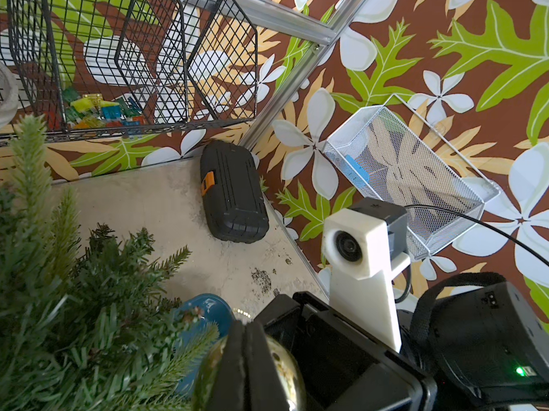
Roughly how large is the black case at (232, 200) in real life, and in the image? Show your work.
Actual size ≈ 25.2 cm
Opposite edges: (219, 140), (242, 242)
Apparent size = √((242 − 219)² + (242 − 140)²) = 105 px
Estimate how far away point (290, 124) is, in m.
0.778
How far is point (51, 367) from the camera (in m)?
0.116
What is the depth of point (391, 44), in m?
0.575
